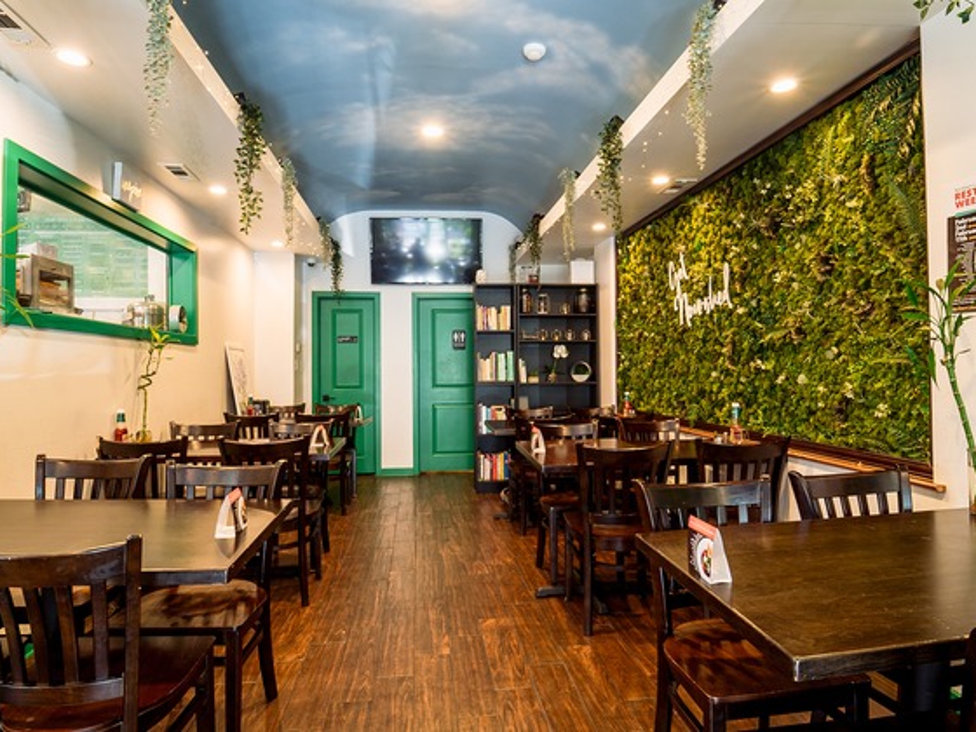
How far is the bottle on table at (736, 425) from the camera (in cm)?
395.3
